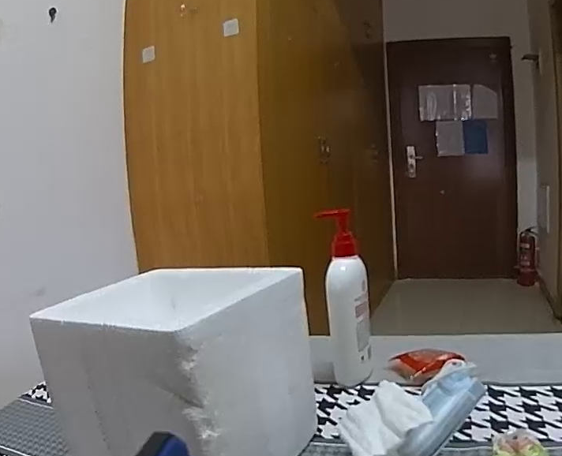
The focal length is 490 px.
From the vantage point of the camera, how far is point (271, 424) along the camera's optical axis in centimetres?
36.3

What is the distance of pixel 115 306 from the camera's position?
438 mm

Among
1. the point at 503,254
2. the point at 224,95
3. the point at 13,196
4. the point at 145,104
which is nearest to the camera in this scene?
the point at 13,196

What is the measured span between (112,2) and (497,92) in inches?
120.35

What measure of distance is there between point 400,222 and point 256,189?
101.39 inches

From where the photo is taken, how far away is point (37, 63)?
4.608 feet

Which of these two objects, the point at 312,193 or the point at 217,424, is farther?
the point at 312,193

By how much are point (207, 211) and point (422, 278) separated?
273.5cm

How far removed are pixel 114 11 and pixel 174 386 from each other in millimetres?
1851

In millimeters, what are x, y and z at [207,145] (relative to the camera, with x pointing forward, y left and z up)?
(1721, 272, 298)

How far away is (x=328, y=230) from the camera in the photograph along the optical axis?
233.8 cm

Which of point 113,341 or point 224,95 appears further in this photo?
point 224,95

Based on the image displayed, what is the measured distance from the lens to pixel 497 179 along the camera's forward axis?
366.3cm

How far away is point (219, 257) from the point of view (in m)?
1.764

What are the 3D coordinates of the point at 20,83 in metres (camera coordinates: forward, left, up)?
(1.349, 0.854, 0.481)

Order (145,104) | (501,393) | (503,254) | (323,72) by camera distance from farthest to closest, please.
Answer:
(503,254) → (323,72) → (145,104) → (501,393)

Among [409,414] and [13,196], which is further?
[13,196]

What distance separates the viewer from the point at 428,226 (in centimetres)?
392.3

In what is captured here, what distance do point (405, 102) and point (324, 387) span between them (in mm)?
3698

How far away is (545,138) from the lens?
3078 millimetres

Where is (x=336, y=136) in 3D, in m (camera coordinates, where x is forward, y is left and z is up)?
(2.509, -0.279, 0.485)

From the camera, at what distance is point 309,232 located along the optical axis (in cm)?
209.4

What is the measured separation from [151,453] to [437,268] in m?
4.081
